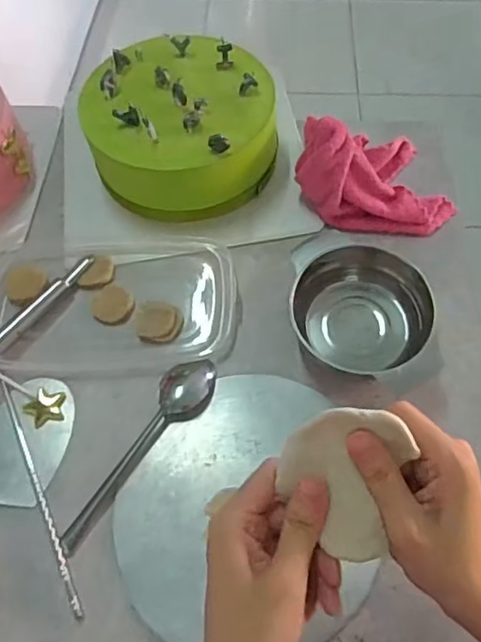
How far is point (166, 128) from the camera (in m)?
0.546
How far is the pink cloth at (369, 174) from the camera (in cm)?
59.2
